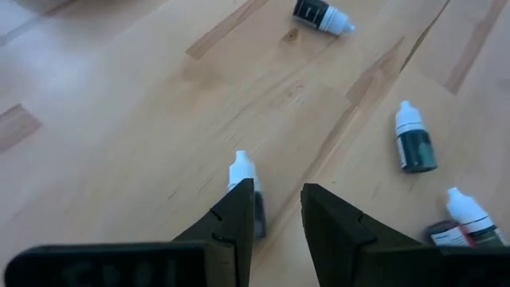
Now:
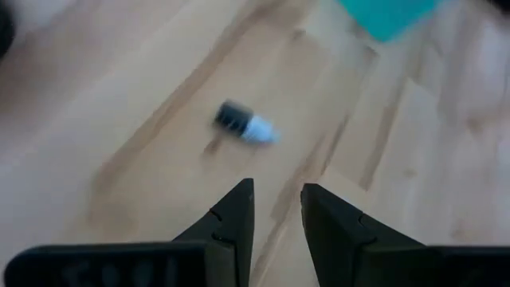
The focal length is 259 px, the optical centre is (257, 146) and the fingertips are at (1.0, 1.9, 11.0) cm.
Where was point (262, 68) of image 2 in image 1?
out of view
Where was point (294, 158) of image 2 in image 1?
[371, 54]
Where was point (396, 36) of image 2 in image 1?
out of view
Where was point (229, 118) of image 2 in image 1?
[304, 7]
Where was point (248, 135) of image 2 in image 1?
[323, 27]
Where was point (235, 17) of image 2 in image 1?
out of view
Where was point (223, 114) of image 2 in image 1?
[299, 5]
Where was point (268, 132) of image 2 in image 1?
[344, 24]
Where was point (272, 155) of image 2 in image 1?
[347, 48]
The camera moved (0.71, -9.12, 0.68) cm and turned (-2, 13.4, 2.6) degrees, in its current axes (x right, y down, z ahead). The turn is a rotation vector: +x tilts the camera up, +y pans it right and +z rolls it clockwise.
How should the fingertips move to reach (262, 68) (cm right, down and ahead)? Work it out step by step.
Same point in image 1: out of view, so can't triangulate
Depth ≈ 22.6 cm
Right of the camera = (x − centre x) × depth / focal length = (262 − 257) × 22.6 / 259 = 0.4 cm
Down from the camera = (y − centre y) × depth / focal length = (68 − 146) × 22.6 / 259 = -6.8 cm
From the fingertips = (right, down, depth) − fingertips = (0.4, -6.8, 22.6) − (1.0, 1.9, 11.0) = (-0.6, -8.7, 11.6) cm
If I closed now, would that point be between the fingertips? no
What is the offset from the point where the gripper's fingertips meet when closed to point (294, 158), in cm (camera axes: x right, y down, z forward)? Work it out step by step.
Same point in image 1: (371, 54)
Lens distortion: small
With the camera's turn undone = (371, 54) rotated by (2, -13.4, -2.6) degrees = (301, 47)
Disparity in y = 47 − 158 = -111 px
Pixels from centre = 47 − 146 = -99 px
Depth = (focal length × move down − pixels from centre × move ahead) / disparity = (259 × (-9.12) − (-99) × 0.68) / (-111) = (-2362.08 − (-67.32)) / (-111) = -2294.76 / (-111) = 20.7 cm
Right of the camera = (x − centre x) × depth / focal length = (294 − 257) × 20.7 / 259 = 3.0 cm
Down from the camera = (y − centre y) × depth / focal length = (158 − 146) × 20.7 / 259 = 1.0 cm
From the fingertips = (right, down, depth) − fingertips = (3.0, 1.0, 20.7) − (1.0, 1.9, 11.0) = (2.0, -0.9, 9.7) cm
If I closed now, would that point be between the fingertips? no
